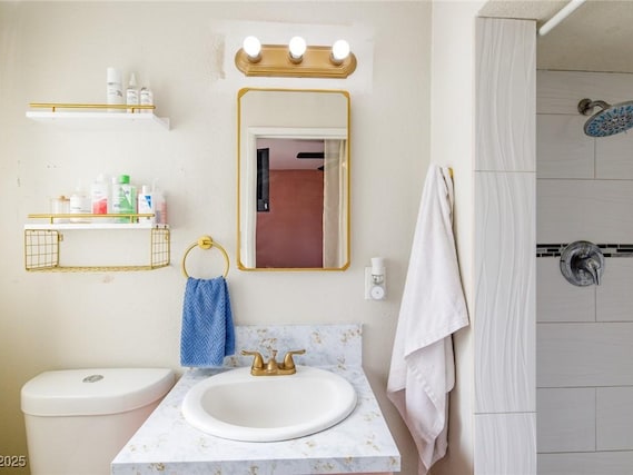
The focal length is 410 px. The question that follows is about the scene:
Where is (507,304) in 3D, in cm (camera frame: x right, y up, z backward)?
(54, -19, -117)

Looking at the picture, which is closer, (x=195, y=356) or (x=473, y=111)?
(x=473, y=111)

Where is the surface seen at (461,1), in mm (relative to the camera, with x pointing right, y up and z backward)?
(438, 714, -1252)

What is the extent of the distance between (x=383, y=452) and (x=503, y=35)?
3.73ft

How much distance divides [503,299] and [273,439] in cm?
73

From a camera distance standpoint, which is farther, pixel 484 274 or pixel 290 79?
pixel 290 79

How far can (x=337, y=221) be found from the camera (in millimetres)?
1523

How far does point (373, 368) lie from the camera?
1.56 meters

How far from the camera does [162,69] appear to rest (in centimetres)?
150

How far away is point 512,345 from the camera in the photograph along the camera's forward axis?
1.16 meters

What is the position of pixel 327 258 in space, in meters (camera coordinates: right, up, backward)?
(0.04, -0.08, -1.53)

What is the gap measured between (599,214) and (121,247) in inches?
69.8

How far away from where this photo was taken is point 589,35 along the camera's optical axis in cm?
128

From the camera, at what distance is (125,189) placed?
137cm

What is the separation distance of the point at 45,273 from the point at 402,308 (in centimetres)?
127

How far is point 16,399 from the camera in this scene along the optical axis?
4.91 ft

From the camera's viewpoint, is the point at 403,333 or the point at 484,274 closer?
the point at 484,274

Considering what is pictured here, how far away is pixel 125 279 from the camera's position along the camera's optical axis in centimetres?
151

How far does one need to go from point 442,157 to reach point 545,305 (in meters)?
0.68

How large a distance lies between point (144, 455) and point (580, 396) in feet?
4.94

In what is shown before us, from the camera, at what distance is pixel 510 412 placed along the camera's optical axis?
116 centimetres
